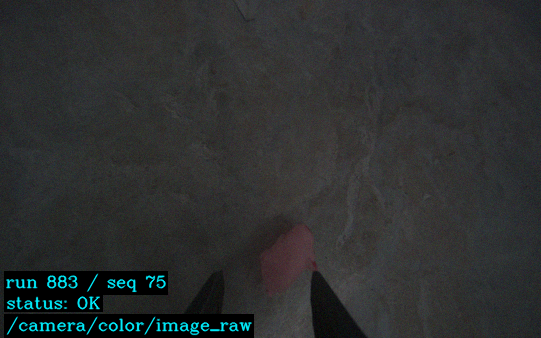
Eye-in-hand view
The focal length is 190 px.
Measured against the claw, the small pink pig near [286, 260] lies right.
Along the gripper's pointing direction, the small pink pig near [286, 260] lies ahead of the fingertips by 2.7cm.
